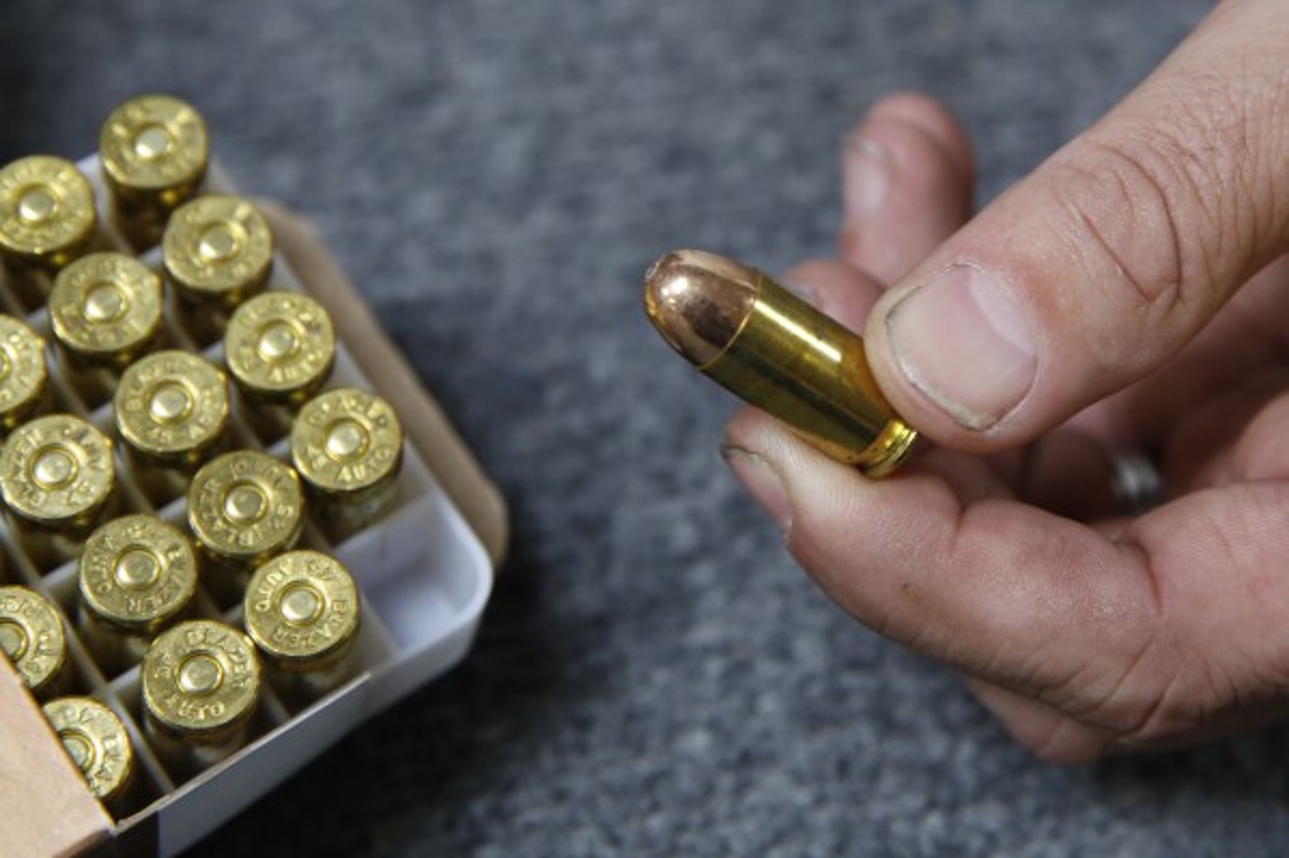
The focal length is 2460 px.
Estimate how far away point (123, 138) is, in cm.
27.1
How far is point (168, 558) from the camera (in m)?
0.254
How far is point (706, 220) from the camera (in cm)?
33.7
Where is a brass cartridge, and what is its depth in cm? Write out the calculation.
Location: (777, 355)
Edges: (655, 263), (909, 454)
Span in pixels = √((909 − 655)² + (454 − 263)²) = 318 px
Physical span ≈ 3.1 cm
Distance from the camera = focal length × physical span ÷ span in pixels = 2460 × 3.1 ÷ 318 = 24.0 cm
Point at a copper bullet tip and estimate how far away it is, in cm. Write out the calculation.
Location: (700, 302)
Edges: (668, 254), (728, 345)
Span in pixels = √((728 − 668)² + (345 − 254)²) = 109 px
Physical span ≈ 1.0 cm
Distance from the camera = focal length × physical span ÷ span in pixels = 2460 × 1.0 ÷ 109 = 22.6 cm
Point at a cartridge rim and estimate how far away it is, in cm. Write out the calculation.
Location: (138, 573)
Edges: (82, 601), (190, 547)
Span in pixels = √((190 − 82)² + (601 − 547)²) = 121 px
Physical span ≈ 1.2 cm
Distance from the camera = focal length × physical span ÷ span in pixels = 2460 × 1.2 ÷ 121 = 24.4 cm
